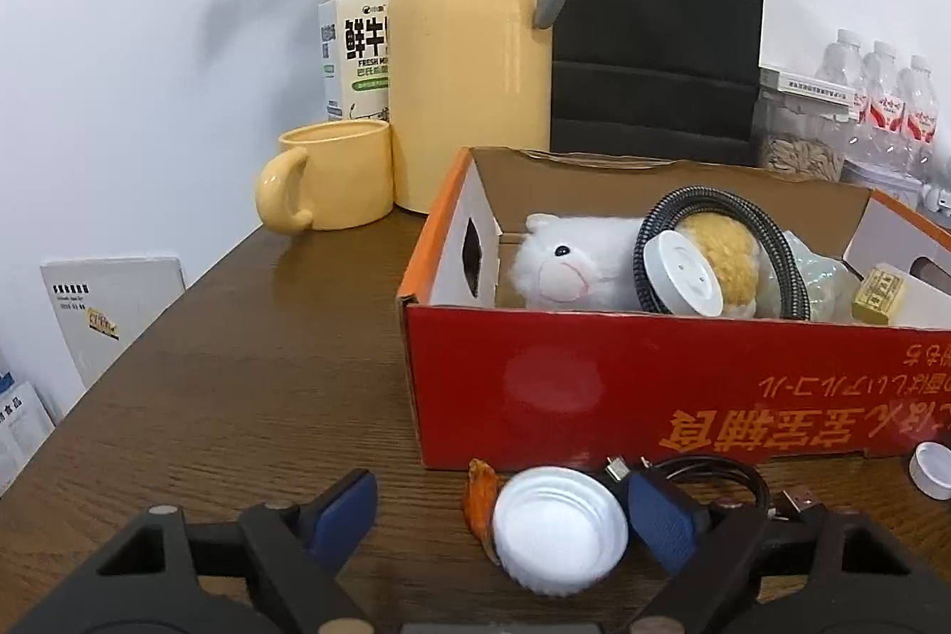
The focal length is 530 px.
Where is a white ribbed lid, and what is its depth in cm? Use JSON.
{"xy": [561, 541], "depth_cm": 14.1}
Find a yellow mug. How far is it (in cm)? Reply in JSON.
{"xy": [333, 178], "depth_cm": 38.4}
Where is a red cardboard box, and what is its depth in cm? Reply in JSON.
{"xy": [721, 398], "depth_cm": 16.8}
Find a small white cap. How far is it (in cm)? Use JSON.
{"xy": [938, 471], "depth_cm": 16.9}
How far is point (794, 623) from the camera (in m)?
0.055
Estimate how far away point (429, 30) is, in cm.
34.8
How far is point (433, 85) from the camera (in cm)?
37.1
